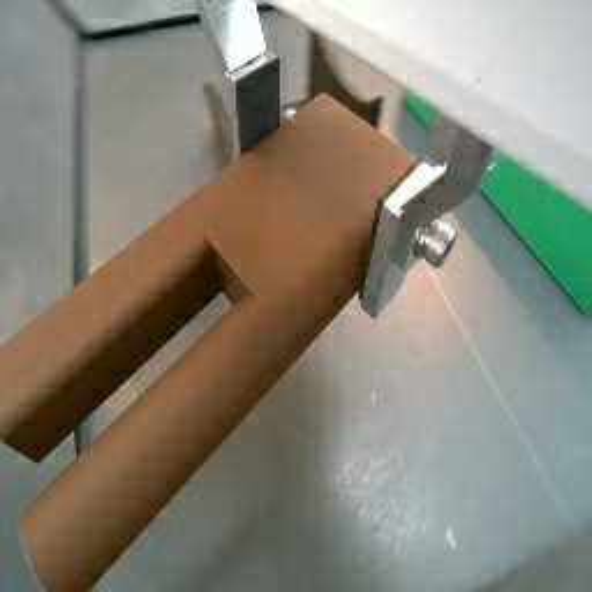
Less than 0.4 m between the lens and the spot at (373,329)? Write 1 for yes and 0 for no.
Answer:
1
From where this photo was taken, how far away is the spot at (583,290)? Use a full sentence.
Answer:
The camera sees the spot at (583,290) at a depth of 0.252 m.
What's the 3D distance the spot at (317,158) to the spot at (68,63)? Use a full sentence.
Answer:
Measured in 3D, the distance from the spot at (317,158) to the spot at (68,63) is 0.356 m.
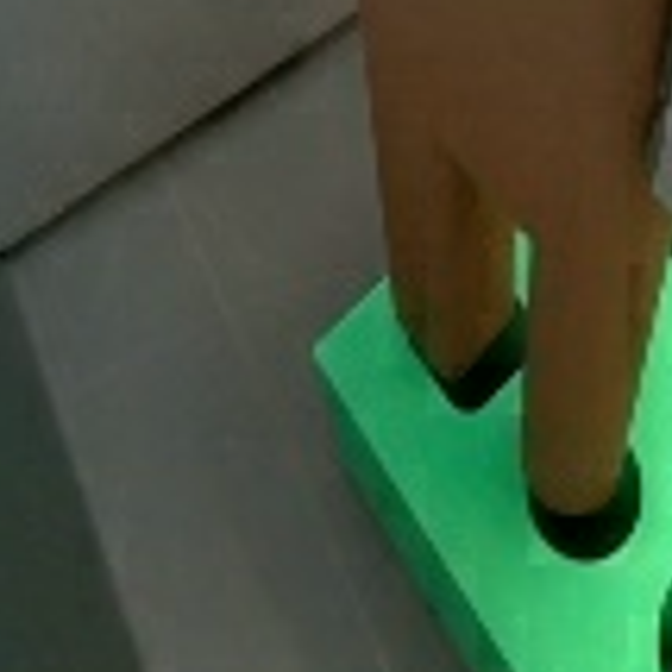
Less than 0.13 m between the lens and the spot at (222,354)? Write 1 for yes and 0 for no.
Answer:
0
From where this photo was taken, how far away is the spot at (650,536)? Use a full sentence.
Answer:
The camera sees the spot at (650,536) at a depth of 0.217 m.
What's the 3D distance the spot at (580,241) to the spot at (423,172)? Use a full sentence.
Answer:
Measured in 3D, the distance from the spot at (580,241) to the spot at (423,172) is 0.044 m.
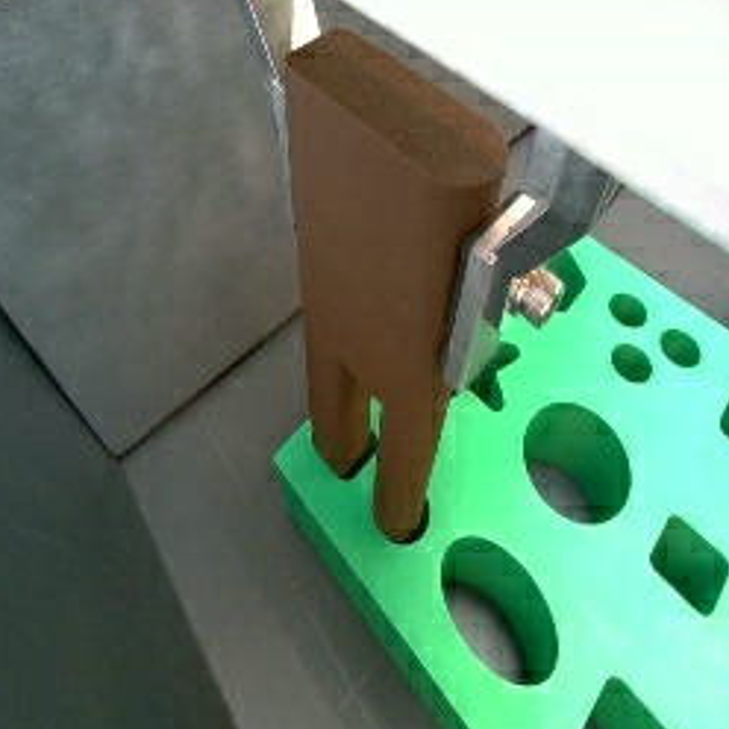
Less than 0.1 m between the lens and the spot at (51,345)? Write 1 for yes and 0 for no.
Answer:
0
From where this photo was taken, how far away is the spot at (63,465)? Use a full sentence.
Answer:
The camera sees the spot at (63,465) at a depth of 0.234 m.
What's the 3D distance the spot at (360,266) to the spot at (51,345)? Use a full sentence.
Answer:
Measured in 3D, the distance from the spot at (360,266) to the spot at (51,345) is 0.230 m.
